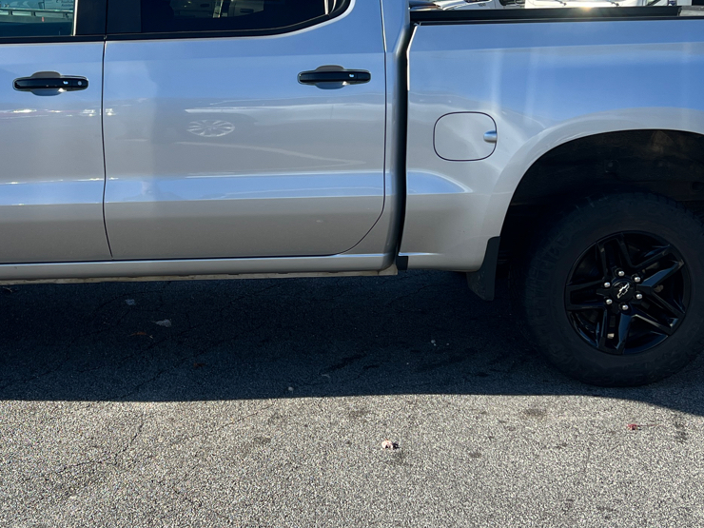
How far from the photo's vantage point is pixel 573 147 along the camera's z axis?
4536 millimetres

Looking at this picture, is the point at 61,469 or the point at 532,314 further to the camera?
the point at 532,314

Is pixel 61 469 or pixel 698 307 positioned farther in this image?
pixel 698 307

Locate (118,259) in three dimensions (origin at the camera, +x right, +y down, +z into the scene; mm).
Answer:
(-933, -17, 4244)

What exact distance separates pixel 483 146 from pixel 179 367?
1615 mm

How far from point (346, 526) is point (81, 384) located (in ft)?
5.00

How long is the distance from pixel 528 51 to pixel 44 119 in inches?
74.6

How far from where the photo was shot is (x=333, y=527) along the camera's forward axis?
3440mm

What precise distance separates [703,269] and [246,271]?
183 cm

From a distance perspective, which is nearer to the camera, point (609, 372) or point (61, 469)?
point (61, 469)

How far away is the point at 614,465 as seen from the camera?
400 centimetres

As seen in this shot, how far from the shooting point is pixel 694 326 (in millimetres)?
4640

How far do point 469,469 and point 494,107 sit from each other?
1.39 m

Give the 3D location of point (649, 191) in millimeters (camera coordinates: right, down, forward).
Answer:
(1212, -307, 4666)

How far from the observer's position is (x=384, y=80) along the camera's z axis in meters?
4.21

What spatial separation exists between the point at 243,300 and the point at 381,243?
1.50 meters

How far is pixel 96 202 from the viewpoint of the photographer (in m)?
4.08

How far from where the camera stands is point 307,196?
424 cm

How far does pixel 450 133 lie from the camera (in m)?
4.30

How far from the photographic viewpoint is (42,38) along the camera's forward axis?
4016 millimetres

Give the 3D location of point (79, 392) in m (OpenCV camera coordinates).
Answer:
(-1.12, 0.53, 4.37)
